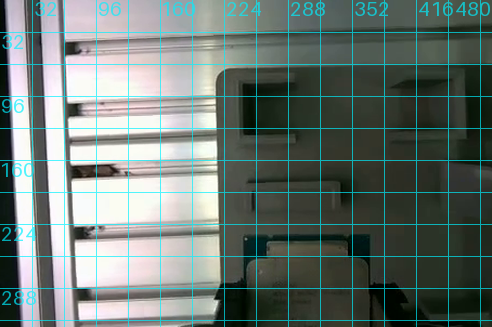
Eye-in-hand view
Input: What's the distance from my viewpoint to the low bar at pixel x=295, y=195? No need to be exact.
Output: 257 mm
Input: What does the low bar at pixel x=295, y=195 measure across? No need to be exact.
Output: 17 mm
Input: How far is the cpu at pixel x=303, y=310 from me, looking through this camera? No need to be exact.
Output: 143 mm
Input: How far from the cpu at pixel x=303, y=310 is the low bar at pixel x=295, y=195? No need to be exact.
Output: 116 mm
